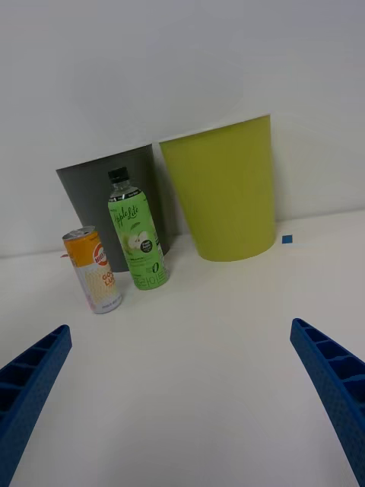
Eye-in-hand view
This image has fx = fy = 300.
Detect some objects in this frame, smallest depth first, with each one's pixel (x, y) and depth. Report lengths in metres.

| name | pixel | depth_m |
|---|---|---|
| orange and white can | [84, 246] | 0.436 |
| green plastic bottle | [131, 218] | 0.467 |
| yellow-green trash bin | [222, 178] | 0.471 |
| dark gray trash bin | [87, 186] | 0.528 |

